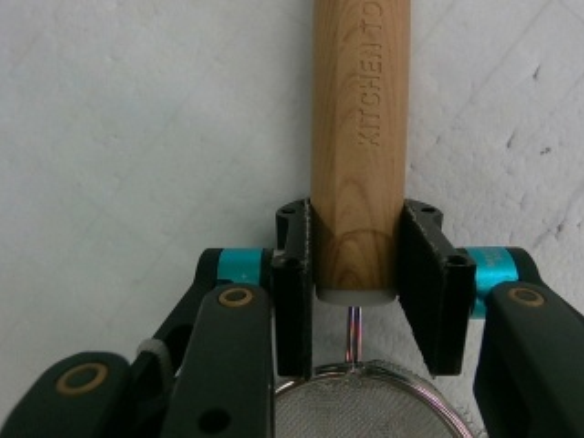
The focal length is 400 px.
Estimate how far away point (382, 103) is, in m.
0.078
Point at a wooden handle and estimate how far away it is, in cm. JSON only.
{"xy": [360, 26], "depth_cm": 7.7}
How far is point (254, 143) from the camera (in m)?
0.106
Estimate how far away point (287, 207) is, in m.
0.096
